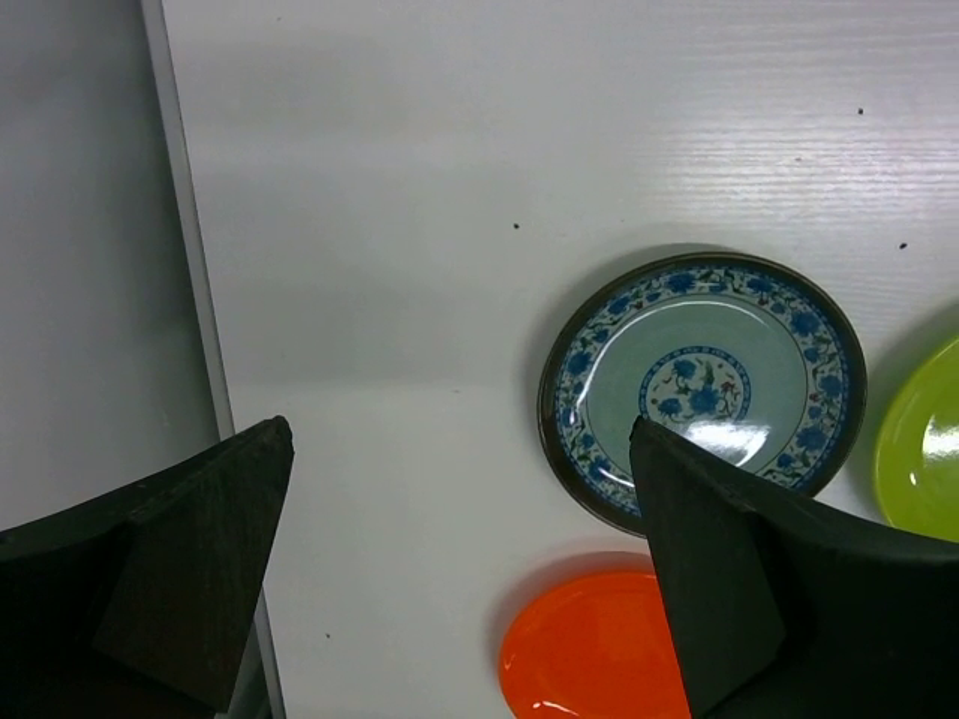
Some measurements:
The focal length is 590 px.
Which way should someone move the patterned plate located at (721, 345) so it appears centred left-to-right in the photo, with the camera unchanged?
left
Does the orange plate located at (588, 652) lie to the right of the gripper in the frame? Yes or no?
Yes.
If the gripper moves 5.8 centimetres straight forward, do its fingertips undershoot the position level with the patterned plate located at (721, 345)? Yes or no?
Yes.
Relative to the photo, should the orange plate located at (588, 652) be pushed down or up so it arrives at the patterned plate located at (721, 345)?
up
